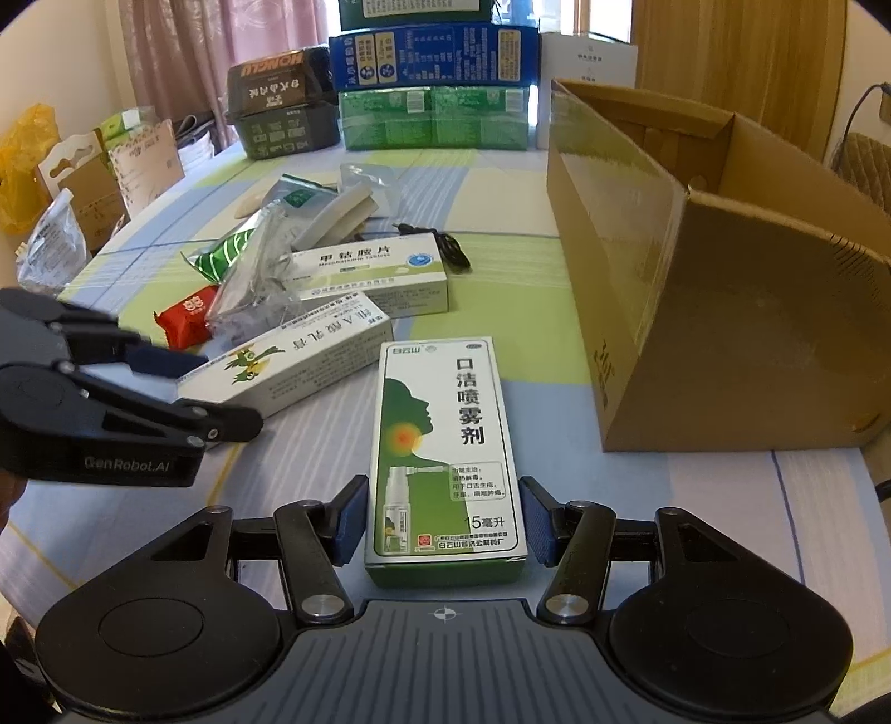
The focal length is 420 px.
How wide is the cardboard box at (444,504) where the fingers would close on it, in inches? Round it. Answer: Best guess: 2in.
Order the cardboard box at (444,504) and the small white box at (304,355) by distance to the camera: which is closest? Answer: The cardboard box is the nearer one.
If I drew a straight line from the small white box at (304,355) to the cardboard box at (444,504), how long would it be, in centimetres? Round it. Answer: Roughly 12cm in a straight line.
